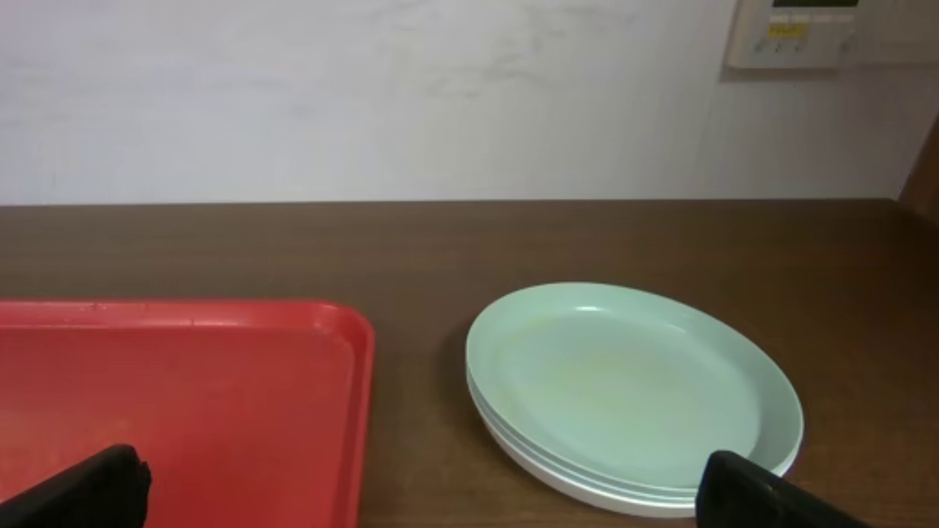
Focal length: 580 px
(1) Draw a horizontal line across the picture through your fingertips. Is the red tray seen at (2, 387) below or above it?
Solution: above
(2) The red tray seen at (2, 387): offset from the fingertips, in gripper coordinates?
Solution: 262 mm left, 148 mm down, 224 mm forward
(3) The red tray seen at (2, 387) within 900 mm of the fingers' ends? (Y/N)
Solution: Y
